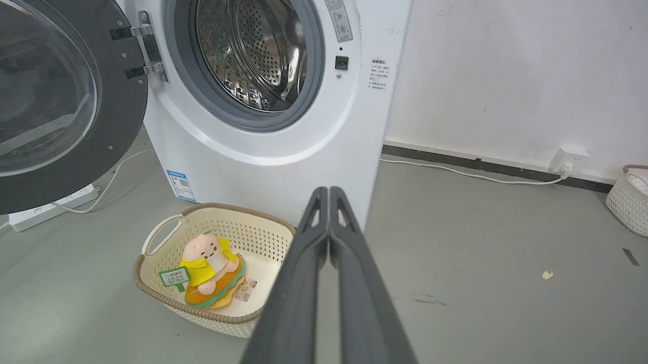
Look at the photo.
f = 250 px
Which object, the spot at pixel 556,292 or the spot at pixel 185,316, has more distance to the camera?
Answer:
The spot at pixel 556,292.
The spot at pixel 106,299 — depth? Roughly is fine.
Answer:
56 centimetres.
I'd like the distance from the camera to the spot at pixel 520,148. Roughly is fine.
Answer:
92 centimetres.
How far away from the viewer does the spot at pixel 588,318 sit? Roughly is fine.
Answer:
55 centimetres.
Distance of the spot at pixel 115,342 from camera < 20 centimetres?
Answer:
No.
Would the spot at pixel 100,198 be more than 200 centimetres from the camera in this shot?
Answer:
No.
